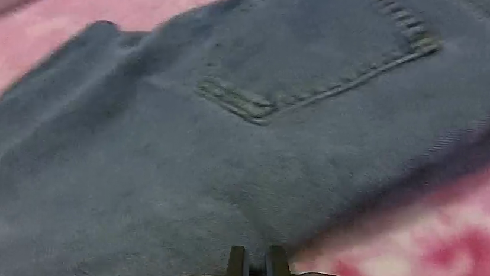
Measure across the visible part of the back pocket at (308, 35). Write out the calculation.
True size ≈ 12.3 cm
Edge pixels: (202, 78), (395, 0)
Apparent size = sqrt((395 - 202)^2 + (78 - 0)^2) = 208 px
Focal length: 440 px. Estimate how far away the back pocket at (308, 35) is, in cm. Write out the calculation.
Depth = focal length * true size / apparent size = 440 * 12.3 / 208 = 26.0 cm
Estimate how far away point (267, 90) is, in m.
0.231
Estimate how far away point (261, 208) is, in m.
0.176
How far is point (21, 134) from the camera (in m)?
0.273
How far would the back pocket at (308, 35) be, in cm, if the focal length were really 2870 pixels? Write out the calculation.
Depth = focal length * true size / apparent size = 2870 * 12.3 / 208 = 169.7 cm
